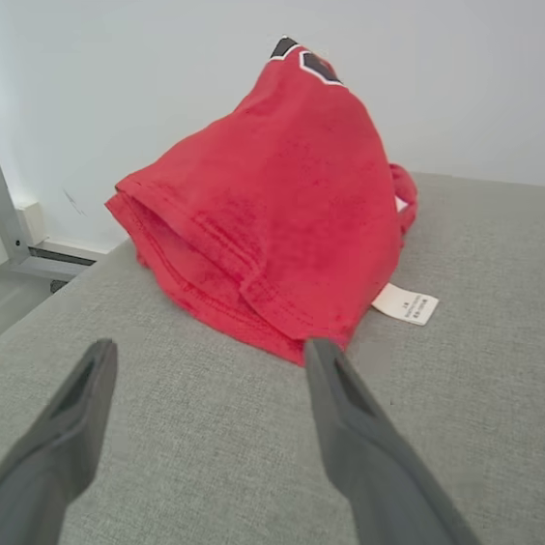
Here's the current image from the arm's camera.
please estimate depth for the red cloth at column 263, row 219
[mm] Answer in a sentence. From the lens, the red cloth at column 263, row 219 is about 284 mm away.
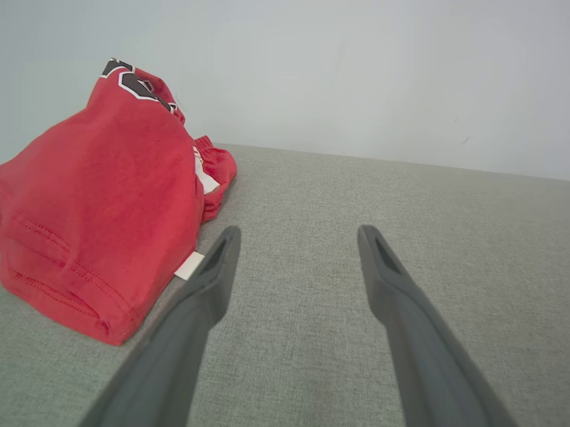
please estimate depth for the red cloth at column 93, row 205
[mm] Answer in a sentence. From the lens, the red cloth at column 93, row 205 is about 214 mm away.
